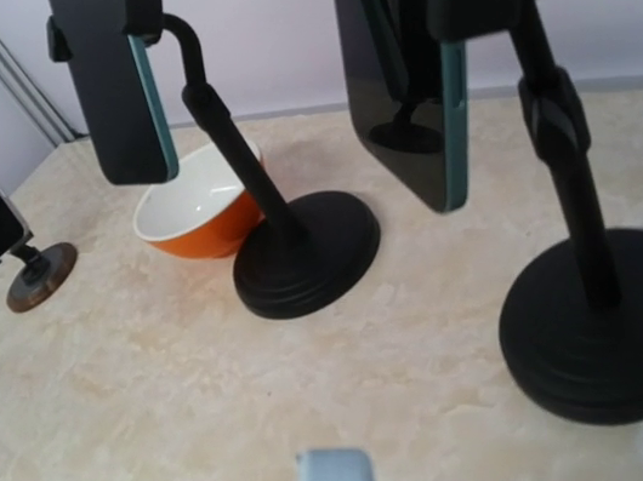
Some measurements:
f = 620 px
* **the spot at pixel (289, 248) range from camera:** 43.2 centimeters
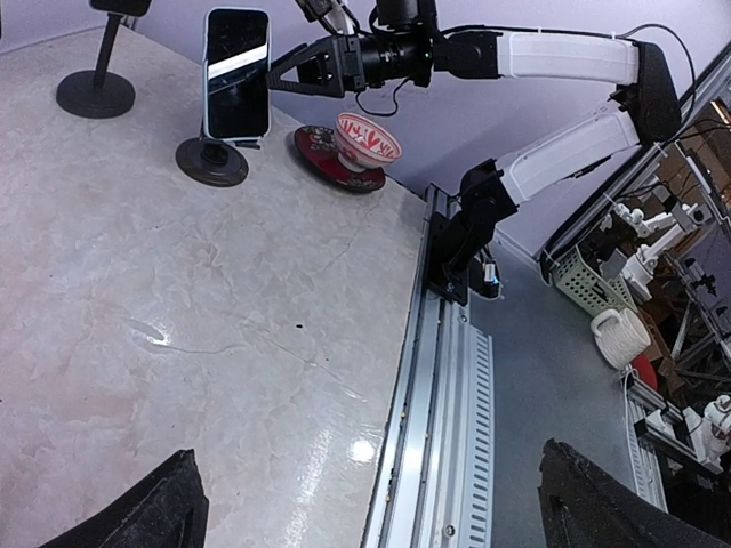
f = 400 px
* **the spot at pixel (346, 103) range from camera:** 69.8 centimeters
